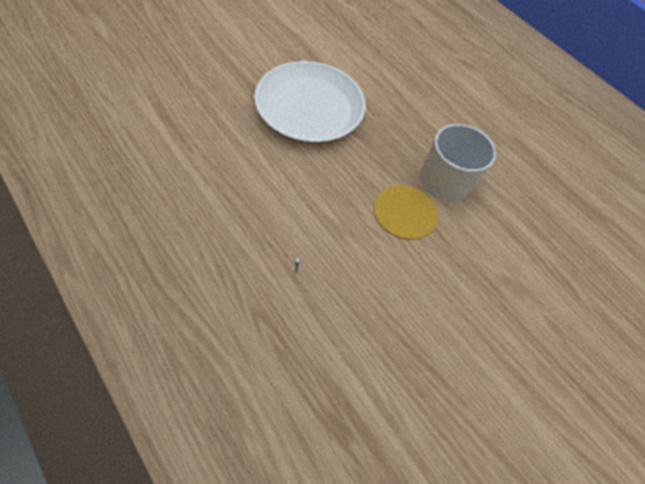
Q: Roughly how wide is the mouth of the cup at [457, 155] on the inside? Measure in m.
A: 0.090 m
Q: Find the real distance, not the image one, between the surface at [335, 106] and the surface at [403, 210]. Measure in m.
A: 0.244 m
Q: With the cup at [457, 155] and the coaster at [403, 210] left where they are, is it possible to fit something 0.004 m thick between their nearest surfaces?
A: Yep
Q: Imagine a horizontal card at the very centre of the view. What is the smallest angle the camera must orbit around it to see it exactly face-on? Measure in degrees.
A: 31 deg
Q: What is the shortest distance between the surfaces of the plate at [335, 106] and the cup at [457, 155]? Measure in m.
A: 0.130 m
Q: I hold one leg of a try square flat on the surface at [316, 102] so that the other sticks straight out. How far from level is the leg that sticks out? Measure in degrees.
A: 90 deg
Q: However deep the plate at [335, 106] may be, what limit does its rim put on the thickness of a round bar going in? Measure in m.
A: 0.190 m
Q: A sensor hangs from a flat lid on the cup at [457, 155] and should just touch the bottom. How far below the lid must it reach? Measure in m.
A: 0.082 m
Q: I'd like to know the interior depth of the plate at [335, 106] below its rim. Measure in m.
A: 0.019 m
